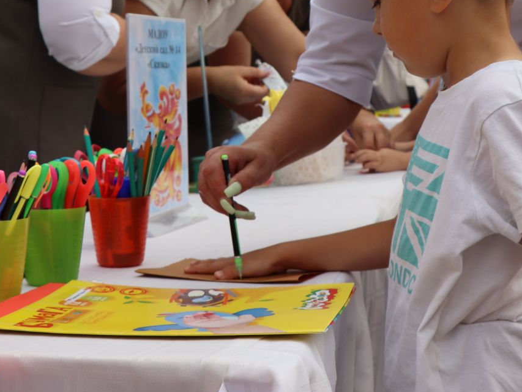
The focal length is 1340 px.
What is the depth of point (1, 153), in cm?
206.5
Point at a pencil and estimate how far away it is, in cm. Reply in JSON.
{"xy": [233, 222], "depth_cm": 154.7}
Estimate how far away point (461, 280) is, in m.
1.36
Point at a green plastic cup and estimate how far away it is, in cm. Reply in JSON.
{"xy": [4, 258], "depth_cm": 136.9}
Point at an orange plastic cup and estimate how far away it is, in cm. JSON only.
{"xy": [119, 230], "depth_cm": 157.3}
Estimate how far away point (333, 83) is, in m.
1.87
